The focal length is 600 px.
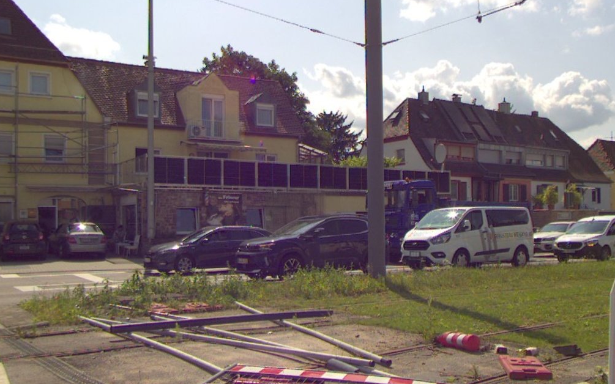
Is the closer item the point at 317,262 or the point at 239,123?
the point at 317,262

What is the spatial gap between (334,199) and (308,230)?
15932mm

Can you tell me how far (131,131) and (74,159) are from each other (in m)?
3.40

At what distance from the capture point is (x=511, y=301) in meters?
11.1

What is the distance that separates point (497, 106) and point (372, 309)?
162ft

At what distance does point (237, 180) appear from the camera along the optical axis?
2814 centimetres

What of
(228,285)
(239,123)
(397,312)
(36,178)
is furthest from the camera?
(239,123)

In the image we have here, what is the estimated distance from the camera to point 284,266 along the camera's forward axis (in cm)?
1368

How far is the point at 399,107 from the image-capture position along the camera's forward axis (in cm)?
4749

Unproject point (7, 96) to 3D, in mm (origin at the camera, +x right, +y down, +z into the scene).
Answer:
(-14102, -4307, 27625)

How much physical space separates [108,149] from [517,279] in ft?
71.3

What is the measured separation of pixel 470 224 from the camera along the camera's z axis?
19.0 m

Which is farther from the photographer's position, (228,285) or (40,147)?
(40,147)

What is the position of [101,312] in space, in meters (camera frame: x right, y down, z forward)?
(-3.14, 1.77, 8.98)

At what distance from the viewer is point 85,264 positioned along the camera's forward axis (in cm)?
2022

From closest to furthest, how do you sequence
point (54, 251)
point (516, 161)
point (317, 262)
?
point (317, 262) < point (54, 251) < point (516, 161)

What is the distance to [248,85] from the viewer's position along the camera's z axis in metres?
37.0

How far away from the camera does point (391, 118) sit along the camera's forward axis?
47.5 meters

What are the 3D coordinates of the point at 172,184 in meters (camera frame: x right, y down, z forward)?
(-5.96, -0.30, 26.16)

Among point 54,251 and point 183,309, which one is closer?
point 183,309

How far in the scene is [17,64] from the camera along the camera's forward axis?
27915 millimetres

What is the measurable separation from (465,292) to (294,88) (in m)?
43.8

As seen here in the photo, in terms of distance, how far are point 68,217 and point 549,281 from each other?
22.6 meters
